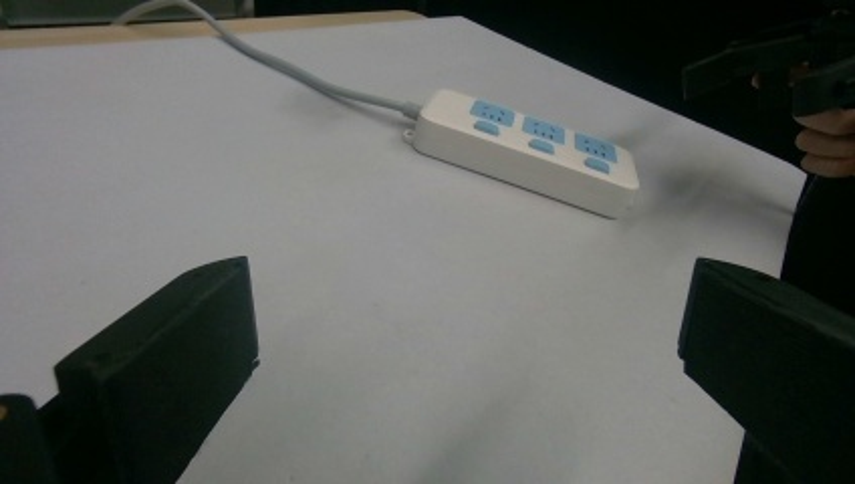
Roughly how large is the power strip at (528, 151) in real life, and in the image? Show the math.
True span ≈ 16.3 cm
Endpoints: (419, 114), (636, 189)
Span in pixels = √((636 - 419)² + (189 - 114)²) = 230 px
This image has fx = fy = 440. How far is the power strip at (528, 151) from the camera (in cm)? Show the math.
Distance = focal length × true span / span in pixels = 440 × 16.3 / 230 = 31.2 cm
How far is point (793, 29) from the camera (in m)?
0.321
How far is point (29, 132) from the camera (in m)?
0.255
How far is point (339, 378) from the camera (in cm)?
18.2
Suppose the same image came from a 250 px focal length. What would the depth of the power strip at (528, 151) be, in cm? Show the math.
Distance = focal length × true span / span in pixels = 250 × 16.3 / 230 = 17.7 cm
